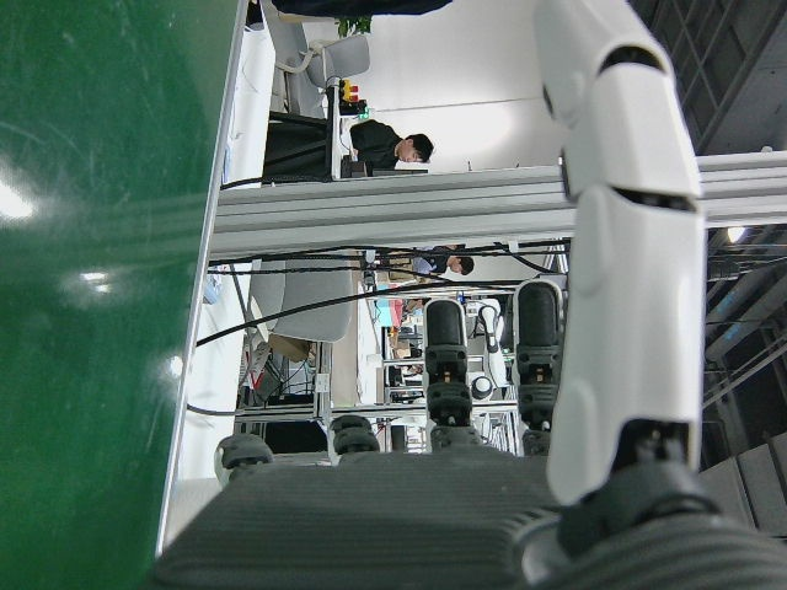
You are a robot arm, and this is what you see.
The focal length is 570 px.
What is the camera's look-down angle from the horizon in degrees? 2
